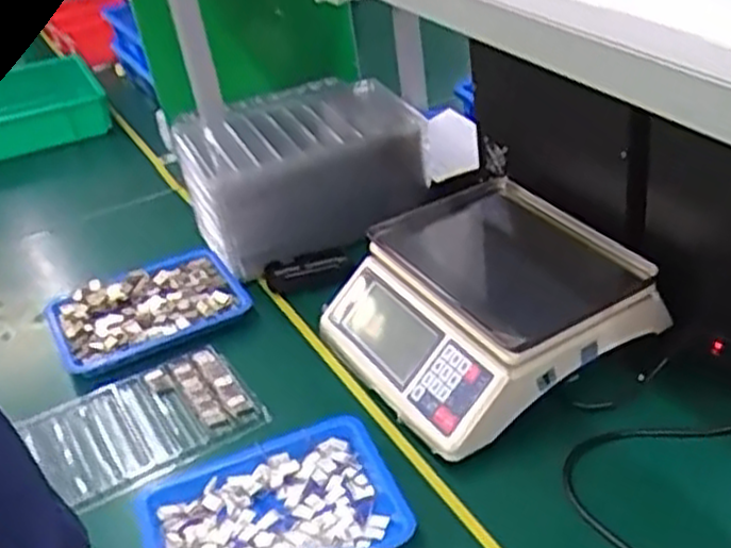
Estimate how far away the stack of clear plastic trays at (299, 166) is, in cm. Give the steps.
Opposite edges: (189, 194), (425, 119)
True size ~ 34.5 cm
Size in the image = sqrt((425 - 189)**2 + (194 - 119)**2) = 248 px
Focal length ~ 830 px
Distance = focal length * true size / size in the image = 830 * 34.5 / 248 = 115.5 cm
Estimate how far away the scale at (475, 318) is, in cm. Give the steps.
Opposite edges: (362, 382), (596, 230)
True size ~ 31.7 cm
Size in the image = sqrt((596 - 362)**2 + (382 - 230)**2) = 279 px
Distance = focal length * true size / size in the image = 830 * 31.7 / 279 = 94.3 cm
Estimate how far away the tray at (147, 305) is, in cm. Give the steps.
Opposite edges: (56, 346), (234, 276)
True size ~ 24.0 cm
Size in the image = sqrt((234 - 56)**2 + (346 - 276)**2) = 191 px
Distance = focal length * true size / size in the image = 830 * 24.0 / 191 = 104.3 cm
